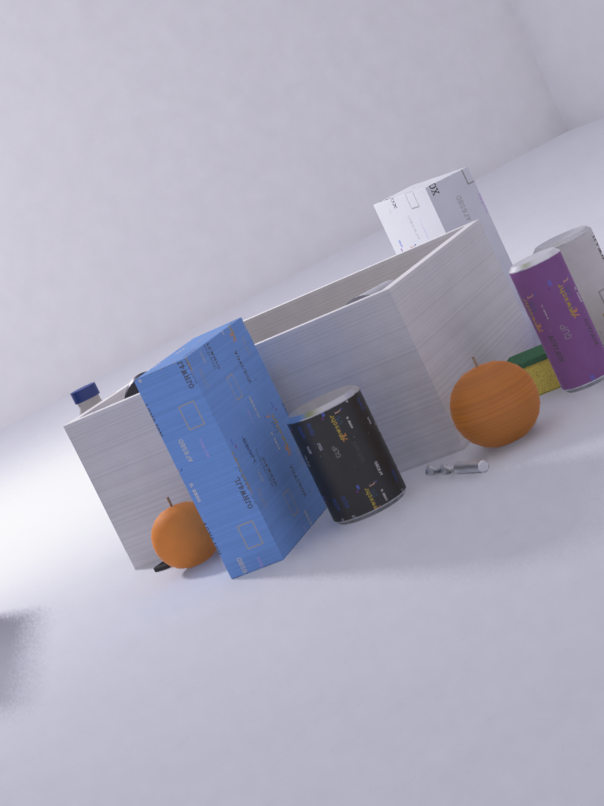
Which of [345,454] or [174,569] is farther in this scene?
[174,569]

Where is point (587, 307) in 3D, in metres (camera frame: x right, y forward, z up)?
(0.295, 1.898, 0.099)

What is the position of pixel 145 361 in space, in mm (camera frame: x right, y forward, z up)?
(-381, 4459, 100)

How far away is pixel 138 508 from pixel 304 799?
0.893 metres

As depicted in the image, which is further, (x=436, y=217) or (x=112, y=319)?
(x=112, y=319)

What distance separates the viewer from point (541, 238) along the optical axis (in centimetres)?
310.4

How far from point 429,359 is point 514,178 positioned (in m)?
2.940

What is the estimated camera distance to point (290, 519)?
5.573 ft

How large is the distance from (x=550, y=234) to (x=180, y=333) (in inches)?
71.12

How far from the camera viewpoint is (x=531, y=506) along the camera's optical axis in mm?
1430

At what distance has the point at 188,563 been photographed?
178.8cm

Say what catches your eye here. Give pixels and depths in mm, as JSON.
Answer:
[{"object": "can", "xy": [346, 455], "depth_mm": 1648}]

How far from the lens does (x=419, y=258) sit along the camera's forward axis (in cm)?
201.7

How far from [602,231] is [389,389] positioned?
3.802 feet

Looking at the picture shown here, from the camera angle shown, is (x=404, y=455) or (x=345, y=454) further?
(x=404, y=455)

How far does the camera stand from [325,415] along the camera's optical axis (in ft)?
5.388

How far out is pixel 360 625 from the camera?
4.364ft

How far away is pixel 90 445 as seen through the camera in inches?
75.04
